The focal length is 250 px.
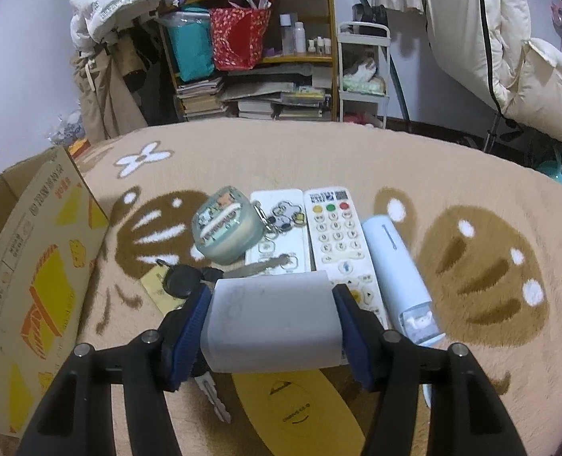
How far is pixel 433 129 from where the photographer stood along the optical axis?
1.075 meters

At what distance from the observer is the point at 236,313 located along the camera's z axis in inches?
3.99

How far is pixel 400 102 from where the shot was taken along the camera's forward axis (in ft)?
3.401

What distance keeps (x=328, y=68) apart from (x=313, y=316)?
100.5 centimetres

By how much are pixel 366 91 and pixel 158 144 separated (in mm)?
771

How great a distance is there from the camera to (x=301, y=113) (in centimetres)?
97.4

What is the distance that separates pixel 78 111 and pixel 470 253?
4.713ft

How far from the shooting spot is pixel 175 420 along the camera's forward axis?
114mm

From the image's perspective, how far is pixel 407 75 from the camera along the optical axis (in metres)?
0.918

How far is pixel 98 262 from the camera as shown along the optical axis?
20.0 cm

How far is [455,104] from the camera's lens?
93.8 cm

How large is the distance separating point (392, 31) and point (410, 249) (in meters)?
1.158

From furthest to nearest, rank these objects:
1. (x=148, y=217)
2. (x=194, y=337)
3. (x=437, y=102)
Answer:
(x=437, y=102) → (x=148, y=217) → (x=194, y=337)

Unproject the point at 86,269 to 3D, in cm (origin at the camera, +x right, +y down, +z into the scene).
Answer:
(-18.6, 4.1, 18.0)

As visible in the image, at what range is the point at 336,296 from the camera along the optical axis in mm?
104

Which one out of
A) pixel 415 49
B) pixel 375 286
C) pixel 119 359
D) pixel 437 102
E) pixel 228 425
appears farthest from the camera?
pixel 437 102

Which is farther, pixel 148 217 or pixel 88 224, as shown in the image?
pixel 148 217

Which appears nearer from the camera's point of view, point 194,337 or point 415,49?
point 194,337

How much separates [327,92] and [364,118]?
218mm

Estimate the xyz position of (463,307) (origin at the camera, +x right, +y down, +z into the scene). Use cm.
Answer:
(14.5, 6.2, 14.8)

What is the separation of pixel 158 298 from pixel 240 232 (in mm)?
86

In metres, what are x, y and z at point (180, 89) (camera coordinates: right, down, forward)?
(-0.424, -0.591, 0.869)

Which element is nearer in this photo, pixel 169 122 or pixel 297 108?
pixel 297 108
